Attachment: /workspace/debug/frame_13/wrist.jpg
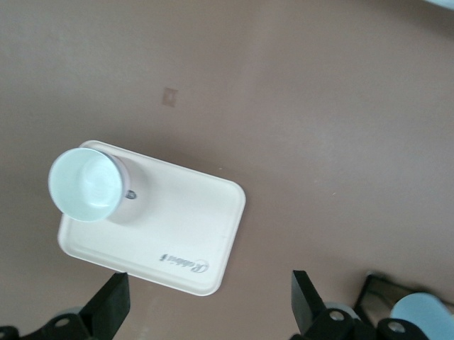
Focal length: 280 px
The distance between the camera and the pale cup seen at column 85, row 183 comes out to 47.6 cm.
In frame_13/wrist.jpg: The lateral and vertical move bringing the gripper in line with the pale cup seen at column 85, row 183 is 24.0 cm left and 1.6 cm up.
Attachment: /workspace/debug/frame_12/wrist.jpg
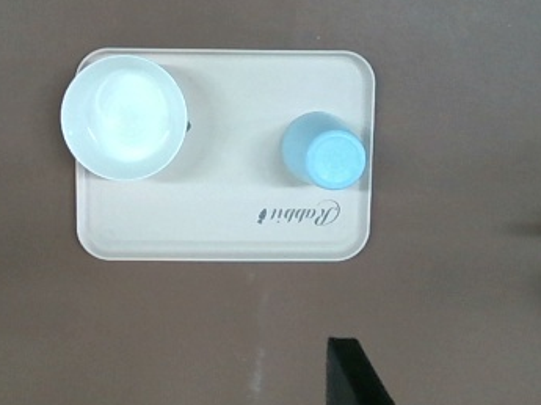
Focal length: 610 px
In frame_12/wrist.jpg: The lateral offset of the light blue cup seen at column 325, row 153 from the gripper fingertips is 13.3 cm right.
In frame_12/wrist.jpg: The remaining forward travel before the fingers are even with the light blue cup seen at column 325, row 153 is 38.6 cm.
